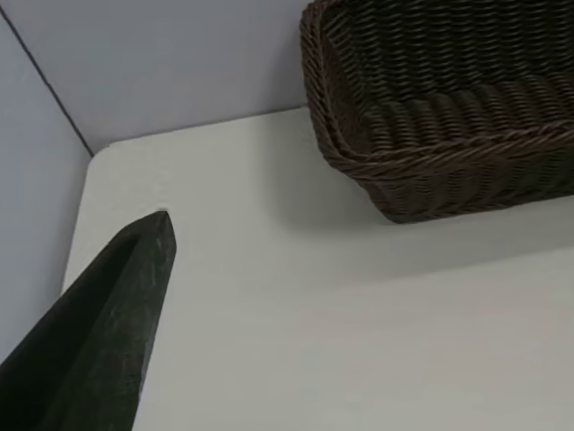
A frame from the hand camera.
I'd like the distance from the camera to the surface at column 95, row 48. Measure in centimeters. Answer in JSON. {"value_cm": 55.8}
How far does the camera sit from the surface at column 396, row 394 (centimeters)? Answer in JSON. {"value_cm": 39.4}
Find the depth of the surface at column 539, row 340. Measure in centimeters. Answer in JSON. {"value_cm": 39.4}
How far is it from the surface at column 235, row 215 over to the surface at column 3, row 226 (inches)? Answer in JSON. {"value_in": 6.6}
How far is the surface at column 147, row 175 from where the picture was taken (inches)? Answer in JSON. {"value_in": 23.2}
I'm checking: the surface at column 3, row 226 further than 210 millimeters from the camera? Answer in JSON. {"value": true}
